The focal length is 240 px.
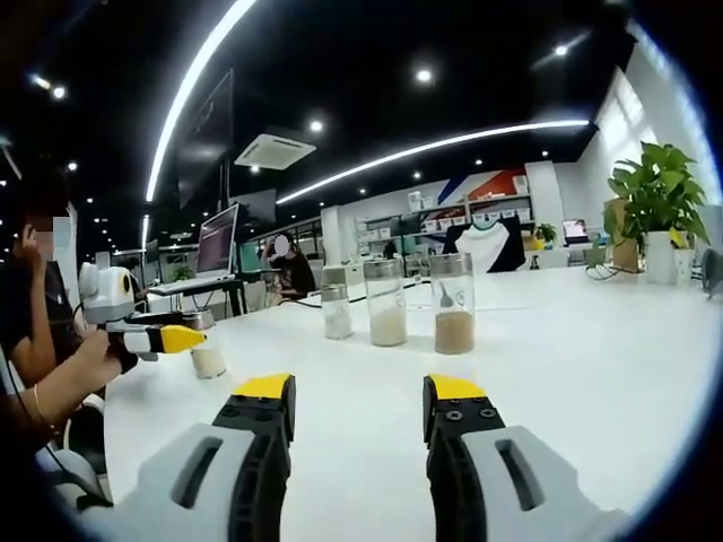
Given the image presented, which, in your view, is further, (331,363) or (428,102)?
(428,102)

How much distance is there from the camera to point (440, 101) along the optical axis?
2.545 meters

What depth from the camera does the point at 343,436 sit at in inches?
5.87

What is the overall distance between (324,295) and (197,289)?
1.600 feet

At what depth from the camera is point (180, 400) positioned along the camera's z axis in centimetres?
18.1

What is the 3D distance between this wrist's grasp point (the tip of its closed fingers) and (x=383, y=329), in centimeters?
20.3

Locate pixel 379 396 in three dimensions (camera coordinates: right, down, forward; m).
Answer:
(0.020, 0.120, 0.203)

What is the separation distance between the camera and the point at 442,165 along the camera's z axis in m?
4.929

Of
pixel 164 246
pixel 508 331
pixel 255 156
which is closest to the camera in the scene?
pixel 508 331

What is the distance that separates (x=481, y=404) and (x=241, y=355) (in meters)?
0.361

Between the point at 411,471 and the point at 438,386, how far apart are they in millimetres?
74

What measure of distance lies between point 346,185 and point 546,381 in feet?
18.827

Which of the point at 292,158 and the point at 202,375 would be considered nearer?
the point at 202,375

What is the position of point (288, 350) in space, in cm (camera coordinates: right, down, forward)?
(-11.1, 12.7, 35.3)

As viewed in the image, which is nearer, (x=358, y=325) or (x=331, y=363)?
(x=331, y=363)

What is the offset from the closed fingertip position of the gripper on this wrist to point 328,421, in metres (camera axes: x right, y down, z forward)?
(-0.037, 0.071, 0.042)

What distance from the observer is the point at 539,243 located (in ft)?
7.261

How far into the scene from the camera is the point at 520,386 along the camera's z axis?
162 millimetres

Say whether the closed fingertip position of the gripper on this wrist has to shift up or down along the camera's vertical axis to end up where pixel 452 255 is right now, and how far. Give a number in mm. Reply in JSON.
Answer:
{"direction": "up", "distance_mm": 72}

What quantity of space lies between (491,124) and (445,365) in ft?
14.368

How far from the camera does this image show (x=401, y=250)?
150.51 inches

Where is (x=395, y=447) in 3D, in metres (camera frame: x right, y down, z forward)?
(0.026, 0.123, 0.130)

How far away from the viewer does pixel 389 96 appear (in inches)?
96.72

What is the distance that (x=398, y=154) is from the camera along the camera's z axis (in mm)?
3655

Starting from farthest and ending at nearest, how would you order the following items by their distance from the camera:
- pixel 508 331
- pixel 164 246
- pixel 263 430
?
pixel 164 246, pixel 508 331, pixel 263 430

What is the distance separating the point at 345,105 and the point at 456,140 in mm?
1807

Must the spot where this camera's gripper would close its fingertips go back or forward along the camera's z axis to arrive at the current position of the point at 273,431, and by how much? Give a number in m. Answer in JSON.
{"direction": "back", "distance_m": 0.065}
